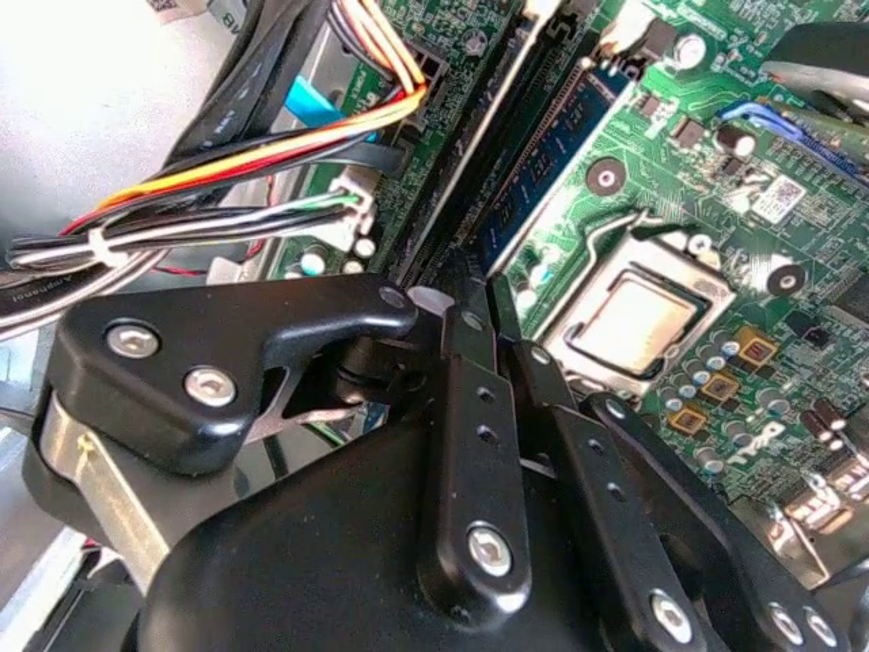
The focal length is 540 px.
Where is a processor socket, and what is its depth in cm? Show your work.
Position in the image: (619, 329)
Edge pixels: (574, 376), (688, 256)
Apparent size = √((688 - 574)² + (376 - 256)²) = 166 px
True size ≈ 5.7 cm
Distance from the camera = focal length · true size / apparent size = 540 · 5.7 / 166 = 18.5 cm
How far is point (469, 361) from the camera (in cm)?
10.2
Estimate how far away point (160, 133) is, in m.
0.176
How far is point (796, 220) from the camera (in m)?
0.170
